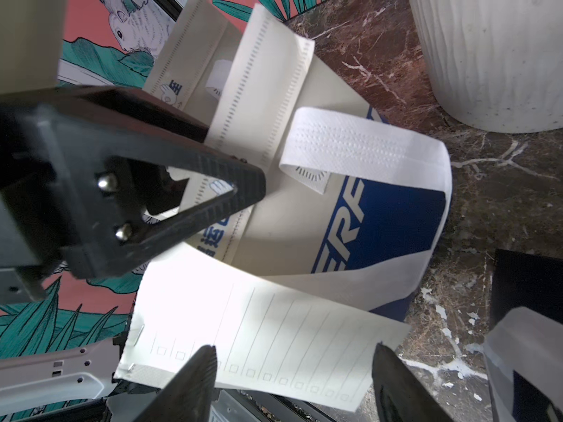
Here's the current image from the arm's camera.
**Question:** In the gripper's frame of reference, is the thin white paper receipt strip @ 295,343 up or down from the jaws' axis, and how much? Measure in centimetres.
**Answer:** 3.2 centimeters down.

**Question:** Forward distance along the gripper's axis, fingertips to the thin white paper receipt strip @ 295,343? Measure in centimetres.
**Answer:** About 2.7 centimeters.

